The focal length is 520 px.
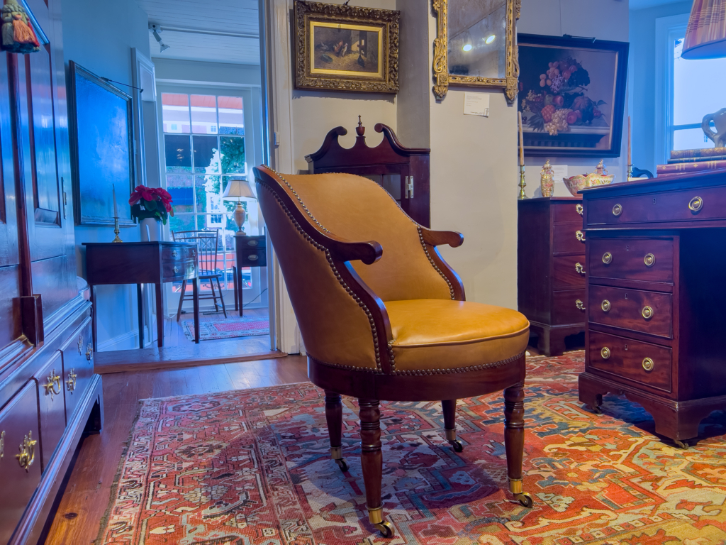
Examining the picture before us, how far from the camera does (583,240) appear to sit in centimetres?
349

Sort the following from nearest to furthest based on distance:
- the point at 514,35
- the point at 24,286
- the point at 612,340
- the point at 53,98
the point at 24,286, the point at 53,98, the point at 612,340, the point at 514,35

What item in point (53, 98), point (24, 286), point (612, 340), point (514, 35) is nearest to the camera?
point (24, 286)

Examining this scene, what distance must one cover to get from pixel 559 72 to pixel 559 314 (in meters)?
1.89

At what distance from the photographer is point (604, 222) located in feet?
7.49

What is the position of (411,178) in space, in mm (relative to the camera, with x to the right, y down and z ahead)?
(296, -573, 3172)

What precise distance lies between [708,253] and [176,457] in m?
2.21

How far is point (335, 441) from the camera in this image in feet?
6.22

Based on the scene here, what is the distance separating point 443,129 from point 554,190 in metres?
1.25

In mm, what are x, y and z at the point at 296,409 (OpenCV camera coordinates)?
(-316, 651, 2482)

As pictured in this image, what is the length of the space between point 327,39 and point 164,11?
8.41 ft

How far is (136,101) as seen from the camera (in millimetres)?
4785

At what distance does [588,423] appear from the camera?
7.29 feet

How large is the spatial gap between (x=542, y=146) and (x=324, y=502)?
328 centimetres

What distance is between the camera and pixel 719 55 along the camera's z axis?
207cm

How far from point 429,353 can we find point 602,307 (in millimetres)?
1301

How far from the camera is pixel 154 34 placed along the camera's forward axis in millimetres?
5527

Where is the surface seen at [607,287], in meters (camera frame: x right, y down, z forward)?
(1.08, 0.07, 2.30)

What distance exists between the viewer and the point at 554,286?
3.43 metres

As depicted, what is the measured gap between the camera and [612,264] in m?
2.27

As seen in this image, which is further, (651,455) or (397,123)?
(397,123)

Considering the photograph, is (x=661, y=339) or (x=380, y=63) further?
(x=380, y=63)

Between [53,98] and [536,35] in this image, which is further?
[536,35]
